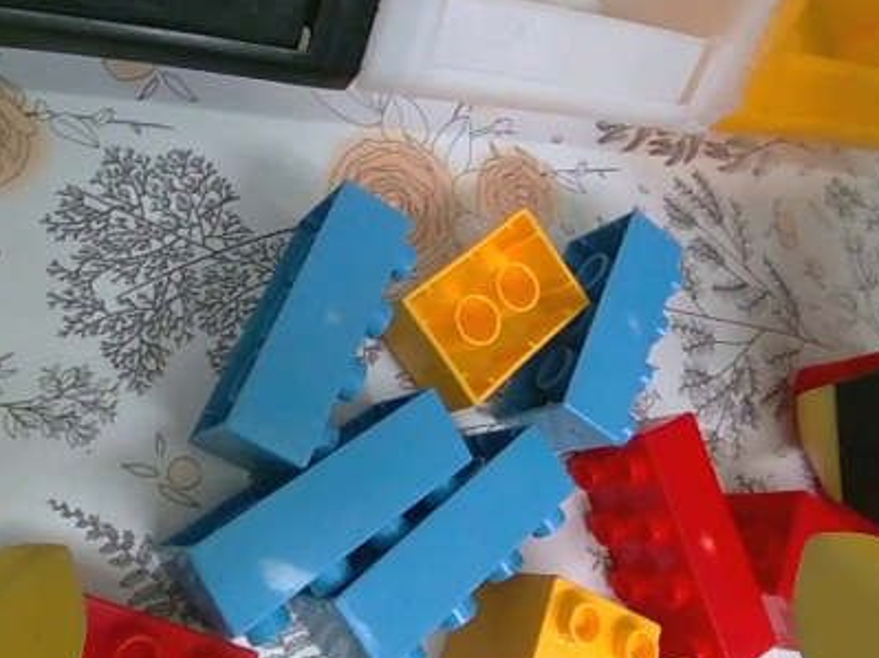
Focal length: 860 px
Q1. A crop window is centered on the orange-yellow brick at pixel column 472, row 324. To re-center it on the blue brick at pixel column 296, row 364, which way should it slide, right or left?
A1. left

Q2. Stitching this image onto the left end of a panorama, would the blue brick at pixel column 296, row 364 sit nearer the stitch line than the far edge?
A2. no

